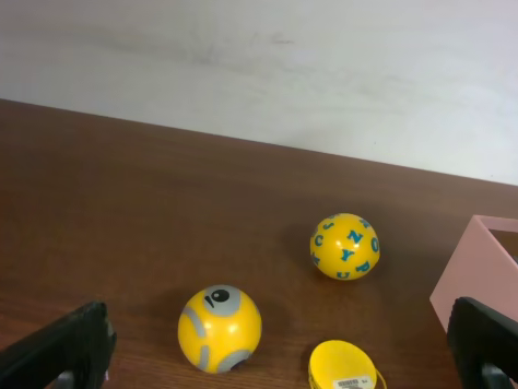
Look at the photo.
TCP advance needed to reach the yellow ball located at x=221, y=317 - 9.8 cm
lateral correction for the lettered ball located at x=344, y=245 - Right
the yellow ball located at x=221, y=317 left/right of gripper - Left
range to the lettered ball located at x=344, y=245 - 31.8 cm
